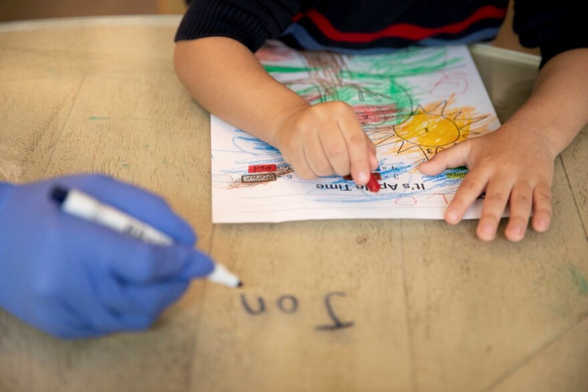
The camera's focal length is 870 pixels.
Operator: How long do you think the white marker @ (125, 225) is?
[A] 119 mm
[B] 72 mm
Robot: [A] 119 mm
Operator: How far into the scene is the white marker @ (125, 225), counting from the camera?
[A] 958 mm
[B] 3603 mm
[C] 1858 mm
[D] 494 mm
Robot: [D] 494 mm
